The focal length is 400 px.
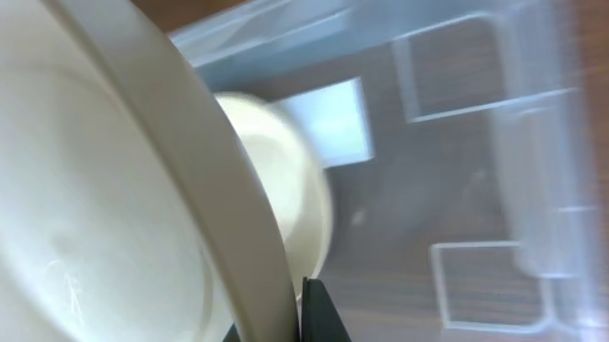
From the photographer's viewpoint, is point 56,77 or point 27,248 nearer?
point 56,77

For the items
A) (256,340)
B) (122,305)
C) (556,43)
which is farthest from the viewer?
(556,43)

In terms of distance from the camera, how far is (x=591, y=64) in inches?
11.00

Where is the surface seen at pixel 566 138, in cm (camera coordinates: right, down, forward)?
(18.3, -2.3, 29.2)

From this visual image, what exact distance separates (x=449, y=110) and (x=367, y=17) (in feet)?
0.34

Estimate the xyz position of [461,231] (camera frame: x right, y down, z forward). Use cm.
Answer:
(12.5, 4.8, 33.1)

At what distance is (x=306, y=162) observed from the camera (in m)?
0.36

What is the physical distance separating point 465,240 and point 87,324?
0.919ft

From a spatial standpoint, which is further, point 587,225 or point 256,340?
point 587,225

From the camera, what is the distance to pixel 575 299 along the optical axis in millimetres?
302

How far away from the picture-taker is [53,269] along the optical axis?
0.448 ft

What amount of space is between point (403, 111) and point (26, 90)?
0.920 feet

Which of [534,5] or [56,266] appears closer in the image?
[56,266]

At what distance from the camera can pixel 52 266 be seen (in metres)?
0.14

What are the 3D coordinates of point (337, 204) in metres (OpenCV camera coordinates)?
(0.030, 0.031, 0.377)

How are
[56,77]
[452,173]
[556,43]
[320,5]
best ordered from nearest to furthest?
[56,77]
[556,43]
[452,173]
[320,5]

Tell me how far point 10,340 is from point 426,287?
29.9cm

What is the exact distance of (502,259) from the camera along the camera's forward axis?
321mm

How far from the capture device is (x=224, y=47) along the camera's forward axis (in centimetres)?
41.0

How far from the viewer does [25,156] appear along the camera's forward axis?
0.12 metres

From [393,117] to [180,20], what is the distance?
0.27m

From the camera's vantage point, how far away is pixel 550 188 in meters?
0.30

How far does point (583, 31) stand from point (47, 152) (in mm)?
325
